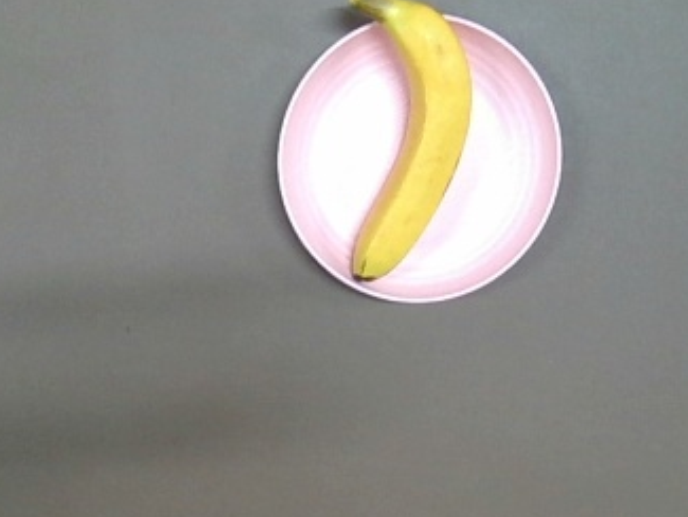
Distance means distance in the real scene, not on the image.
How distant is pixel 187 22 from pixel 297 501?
36.5 cm

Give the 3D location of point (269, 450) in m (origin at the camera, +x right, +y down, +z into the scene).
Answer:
(-0.058, 0.149, 0.623)

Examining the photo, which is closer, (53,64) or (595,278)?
(53,64)

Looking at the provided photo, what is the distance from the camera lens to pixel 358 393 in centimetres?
62.1

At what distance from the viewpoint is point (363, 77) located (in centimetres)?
58.6

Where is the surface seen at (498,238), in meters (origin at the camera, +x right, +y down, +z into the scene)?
(0.111, -0.014, 0.602)

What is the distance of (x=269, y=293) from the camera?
0.609 m

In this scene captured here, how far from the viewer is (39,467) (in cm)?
61.5

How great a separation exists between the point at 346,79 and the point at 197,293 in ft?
0.614

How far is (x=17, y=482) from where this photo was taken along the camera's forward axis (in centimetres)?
61.6

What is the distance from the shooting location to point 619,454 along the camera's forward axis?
637 millimetres

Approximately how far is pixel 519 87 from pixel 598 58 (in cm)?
6.4

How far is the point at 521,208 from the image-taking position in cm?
59.9

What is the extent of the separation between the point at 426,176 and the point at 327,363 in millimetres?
161

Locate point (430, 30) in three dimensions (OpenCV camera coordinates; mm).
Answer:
(55, -146, 544)

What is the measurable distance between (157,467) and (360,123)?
301 millimetres

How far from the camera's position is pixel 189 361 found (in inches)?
24.08

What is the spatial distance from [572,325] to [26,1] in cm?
45.8

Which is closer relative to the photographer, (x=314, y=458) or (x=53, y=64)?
(x=53, y=64)

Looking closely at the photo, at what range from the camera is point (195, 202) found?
59.9 centimetres
